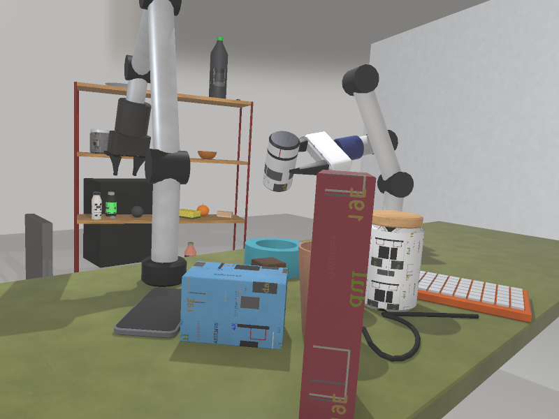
Which lies at the greater depth: the box located at (234, 304) or the jar located at (394, 260)?
the jar
Depth reading at pixel (62, 376)?
0.381 m
checking depth order, pixel (165, 35) or pixel (323, 137) nearer the camera?
pixel (165, 35)
How far is it from the box located at (234, 304) over to pixel (323, 137)?
0.609 m
does pixel (140, 161) exceed 0.6 m in distance from the camera
yes
What's the z-distance of pixel (405, 291) from the camera?
0.586 m
Between pixel (44, 257) and pixel (378, 287), what's closest to the camera?
pixel (378, 287)
